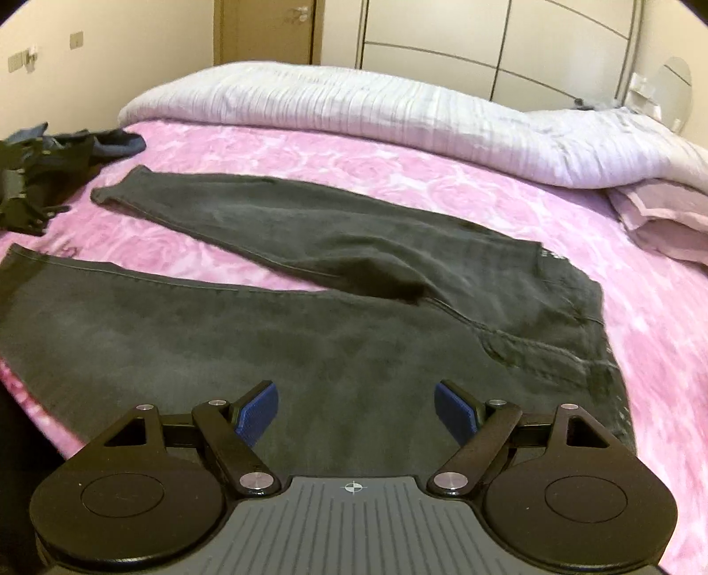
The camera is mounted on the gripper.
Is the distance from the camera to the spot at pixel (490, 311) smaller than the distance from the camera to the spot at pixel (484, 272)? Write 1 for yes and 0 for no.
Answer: 1
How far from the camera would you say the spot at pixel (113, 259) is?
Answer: 357 millimetres
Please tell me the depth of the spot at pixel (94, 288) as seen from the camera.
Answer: 296 millimetres
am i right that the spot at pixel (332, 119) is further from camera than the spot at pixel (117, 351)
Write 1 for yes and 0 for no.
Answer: 1
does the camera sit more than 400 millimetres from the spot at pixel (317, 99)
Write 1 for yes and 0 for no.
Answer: 1
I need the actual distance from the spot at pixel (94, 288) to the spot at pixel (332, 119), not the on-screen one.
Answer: 639 millimetres
